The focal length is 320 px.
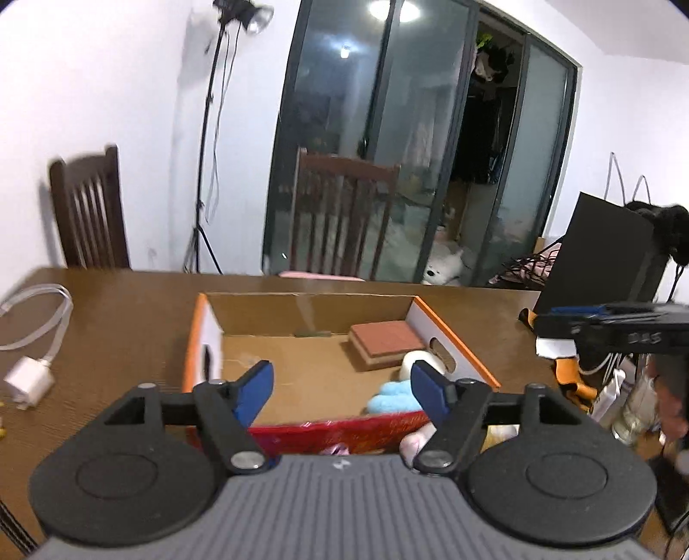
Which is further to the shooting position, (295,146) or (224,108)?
(295,146)

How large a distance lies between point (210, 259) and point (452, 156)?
174.9 cm

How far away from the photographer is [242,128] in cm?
158.4

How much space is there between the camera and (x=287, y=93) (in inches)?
63.65

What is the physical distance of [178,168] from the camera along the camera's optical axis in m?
1.584

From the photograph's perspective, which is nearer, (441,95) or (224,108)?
(224,108)

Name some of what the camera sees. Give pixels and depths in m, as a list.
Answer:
- cardboard box (310, 306): 0.468 m

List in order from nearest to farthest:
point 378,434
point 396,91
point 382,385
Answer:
1. point 378,434
2. point 382,385
3. point 396,91

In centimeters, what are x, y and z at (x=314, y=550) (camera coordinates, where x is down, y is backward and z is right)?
(4.0, -3.7, -0.4)

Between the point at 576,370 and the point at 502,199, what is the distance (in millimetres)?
2183

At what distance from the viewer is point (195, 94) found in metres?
1.407

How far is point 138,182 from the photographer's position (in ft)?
3.727

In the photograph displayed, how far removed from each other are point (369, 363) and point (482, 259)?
2.452 metres

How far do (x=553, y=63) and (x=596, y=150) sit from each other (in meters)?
0.842

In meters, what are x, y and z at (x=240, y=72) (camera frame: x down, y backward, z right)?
(-1.187, -1.421, -0.565)

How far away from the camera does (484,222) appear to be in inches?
98.25

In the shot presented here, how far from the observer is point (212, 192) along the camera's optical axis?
1700 millimetres

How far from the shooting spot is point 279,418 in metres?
0.334
